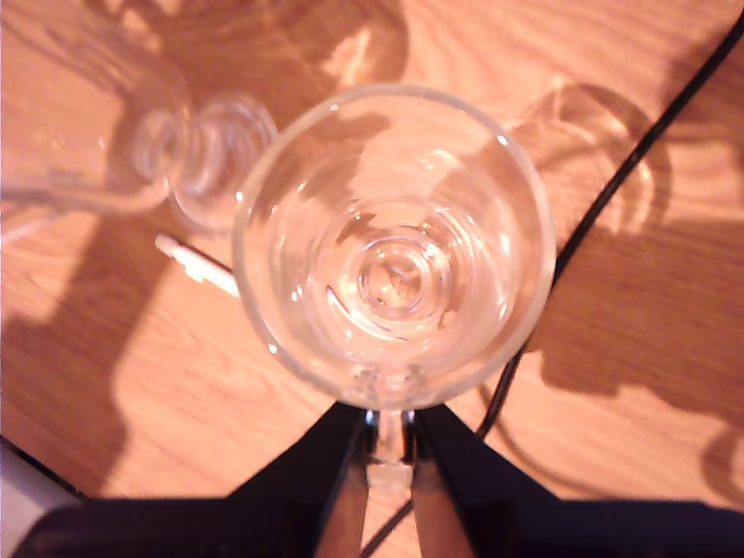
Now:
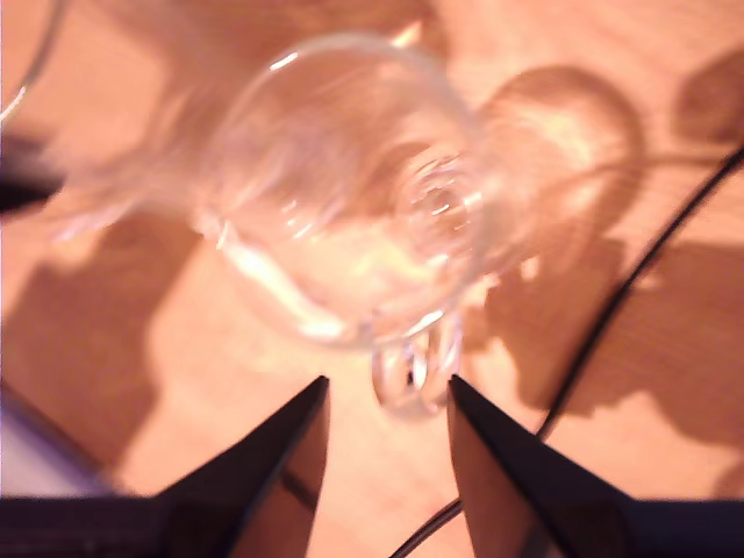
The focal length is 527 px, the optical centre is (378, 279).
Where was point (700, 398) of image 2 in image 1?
[628, 371]
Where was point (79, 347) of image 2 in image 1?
[58, 378]
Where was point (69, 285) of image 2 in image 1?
[45, 319]
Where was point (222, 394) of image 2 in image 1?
[197, 411]
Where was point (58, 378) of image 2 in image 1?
[39, 410]
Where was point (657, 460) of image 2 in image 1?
[597, 433]
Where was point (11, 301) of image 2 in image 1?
out of view
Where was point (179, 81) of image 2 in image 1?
[140, 120]
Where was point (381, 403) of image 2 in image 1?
hidden
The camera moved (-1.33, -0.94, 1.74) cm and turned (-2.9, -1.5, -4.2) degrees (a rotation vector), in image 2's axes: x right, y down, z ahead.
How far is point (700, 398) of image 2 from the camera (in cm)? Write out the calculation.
In image 1: (628, 371)
Lens distortion: small
Without the rotation = (628, 371) rotated by (2.9, 1.5, 4.2) degrees = (636, 363)
Shift in x = 636 − 700 = -64 px
Pixels from centre = 636 − 378 = 258 px
Depth = (focal length × move right − pixels from centre × move ahead) / shift = (527 × (-1.33) − 258 × 1.74) / (-64) = (-700.91 − 448.92) / (-64) = -1149.83 / (-64) = 18.0 cm
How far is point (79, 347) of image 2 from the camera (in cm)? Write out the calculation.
In image 1: (58, 378)
Lens distortion: small
Without the rotation = (58, 378) rotated by (2.9, 1.5, 4.2) degrees = (73, 327)
Shift in y = 327 − 347 = -20 px
Pixels from centre = 327 − 279 = 48 px
Depth = (focal length × move down − pixels from centre × move ahead) / shift = (527 × (-0.94) − 48 × 1.74) / (-20) = (-495.38 − 83.52) / (-20) = -578.9 / (-20) = 28.9 cm
